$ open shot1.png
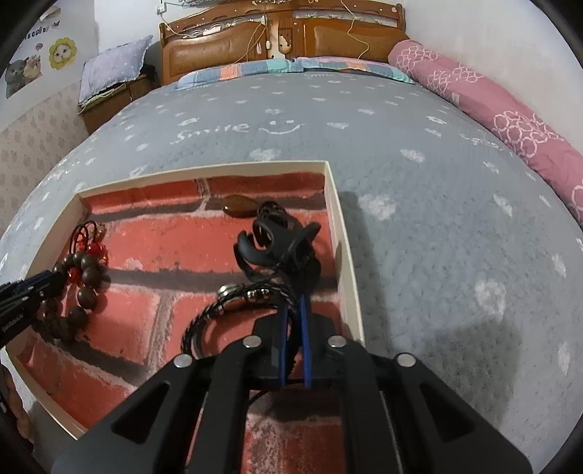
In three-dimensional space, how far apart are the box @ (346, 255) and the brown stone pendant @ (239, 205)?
4.3 inches.
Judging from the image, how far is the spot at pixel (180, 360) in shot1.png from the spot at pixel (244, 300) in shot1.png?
2.8 inches.
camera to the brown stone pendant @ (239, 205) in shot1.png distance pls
7.5 inches.
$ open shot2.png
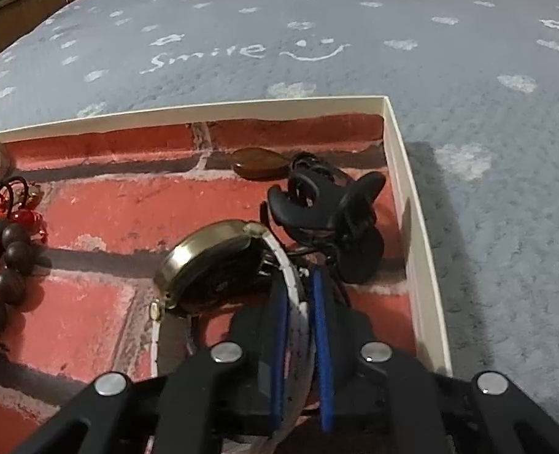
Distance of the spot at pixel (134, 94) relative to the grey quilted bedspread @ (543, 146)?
14.4 inches.
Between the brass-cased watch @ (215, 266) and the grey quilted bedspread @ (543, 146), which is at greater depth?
The grey quilted bedspread.
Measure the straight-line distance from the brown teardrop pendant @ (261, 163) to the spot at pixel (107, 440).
7.2 inches.
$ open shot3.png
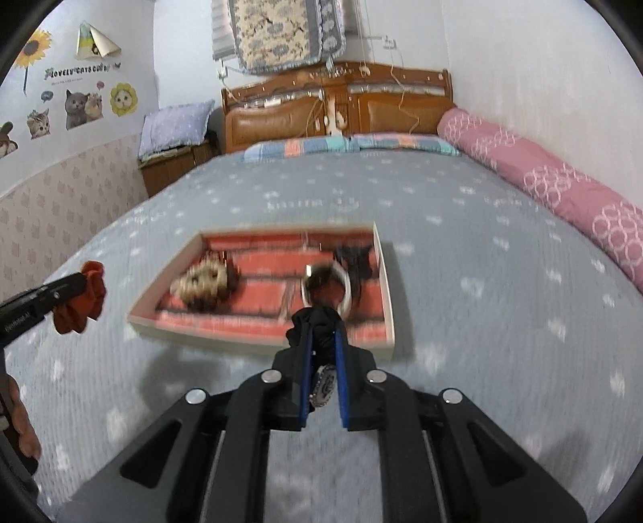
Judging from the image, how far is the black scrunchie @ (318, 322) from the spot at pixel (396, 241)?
13.1 inches.
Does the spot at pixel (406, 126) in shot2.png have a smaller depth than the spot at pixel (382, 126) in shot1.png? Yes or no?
Yes.
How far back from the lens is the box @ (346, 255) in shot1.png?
4.9 inches.
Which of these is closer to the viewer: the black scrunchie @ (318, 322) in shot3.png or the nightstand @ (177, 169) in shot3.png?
The black scrunchie.
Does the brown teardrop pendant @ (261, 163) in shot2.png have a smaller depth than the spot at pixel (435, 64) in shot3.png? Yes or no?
Yes.
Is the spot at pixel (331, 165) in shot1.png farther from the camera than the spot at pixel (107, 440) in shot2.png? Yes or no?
Yes.
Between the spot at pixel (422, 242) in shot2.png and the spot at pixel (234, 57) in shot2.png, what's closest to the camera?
The spot at pixel (422, 242) in shot2.png.
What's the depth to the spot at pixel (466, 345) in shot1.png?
4.2 inches.
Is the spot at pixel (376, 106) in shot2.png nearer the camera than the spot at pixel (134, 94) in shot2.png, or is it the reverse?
The spot at pixel (376, 106) in shot2.png.
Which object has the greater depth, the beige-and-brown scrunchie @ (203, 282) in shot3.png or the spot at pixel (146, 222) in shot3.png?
The spot at pixel (146, 222) in shot3.png.
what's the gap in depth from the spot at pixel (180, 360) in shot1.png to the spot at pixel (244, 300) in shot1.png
2.8 inches.
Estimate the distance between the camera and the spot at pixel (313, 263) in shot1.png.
5.5 inches.
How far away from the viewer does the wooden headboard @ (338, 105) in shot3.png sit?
59.2 inches.
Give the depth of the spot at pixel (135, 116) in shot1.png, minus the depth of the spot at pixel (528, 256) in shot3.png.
10.9 inches.
